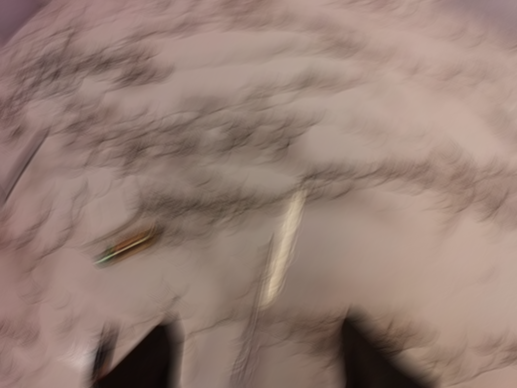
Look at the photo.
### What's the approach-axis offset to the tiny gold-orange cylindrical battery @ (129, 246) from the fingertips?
Around 7.5 centimetres to go.

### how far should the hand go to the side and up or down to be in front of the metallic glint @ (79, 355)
Jog 12.2 centimetres to the left and 7.8 centimetres down.

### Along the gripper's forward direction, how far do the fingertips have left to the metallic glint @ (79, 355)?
Estimated 1.8 centimetres.

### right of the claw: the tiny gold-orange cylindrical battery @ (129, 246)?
No.

